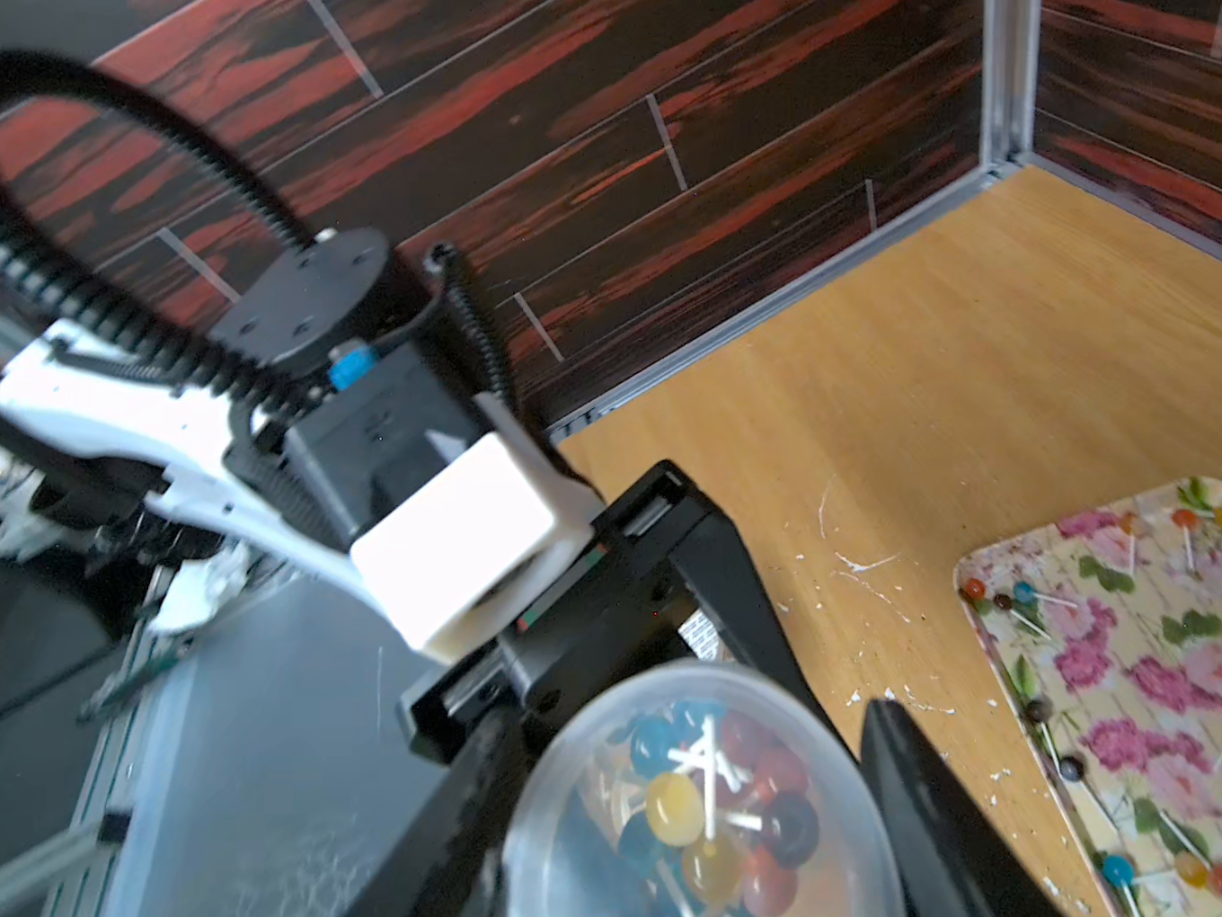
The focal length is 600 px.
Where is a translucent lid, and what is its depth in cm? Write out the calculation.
Location: (615, 861)
Edges: (519, 801), (872, 801)
Apparent size = 872 - 519 = 353 px
True size ≈ 4.4 cm
Distance from the camera = focal length × true size / apparent size = 600 × 4.4 / 353 = 7.5 cm
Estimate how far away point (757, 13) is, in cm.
61.0
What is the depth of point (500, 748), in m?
0.08
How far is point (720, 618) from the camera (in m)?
0.16
